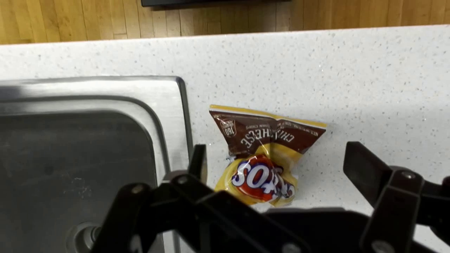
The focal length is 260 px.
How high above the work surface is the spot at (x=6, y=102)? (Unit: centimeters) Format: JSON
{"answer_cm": 0.0}
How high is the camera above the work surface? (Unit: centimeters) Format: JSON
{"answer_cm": 29.7}
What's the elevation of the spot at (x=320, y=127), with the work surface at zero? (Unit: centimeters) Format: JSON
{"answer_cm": 3.2}
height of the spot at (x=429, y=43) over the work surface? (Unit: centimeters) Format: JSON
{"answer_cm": 0.0}
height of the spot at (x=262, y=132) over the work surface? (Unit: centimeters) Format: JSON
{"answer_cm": 5.2}
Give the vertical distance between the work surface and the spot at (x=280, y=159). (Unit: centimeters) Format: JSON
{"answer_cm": 4.4}
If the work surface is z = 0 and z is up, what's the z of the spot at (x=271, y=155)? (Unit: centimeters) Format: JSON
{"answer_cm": 4.5}
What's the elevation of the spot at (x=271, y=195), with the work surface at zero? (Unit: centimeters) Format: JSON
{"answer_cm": 5.7}
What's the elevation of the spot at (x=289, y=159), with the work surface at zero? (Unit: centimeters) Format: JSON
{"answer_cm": 4.3}
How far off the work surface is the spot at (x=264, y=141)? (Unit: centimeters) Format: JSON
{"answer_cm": 5.4}
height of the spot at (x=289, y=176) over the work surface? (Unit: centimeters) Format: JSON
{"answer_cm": 4.1}
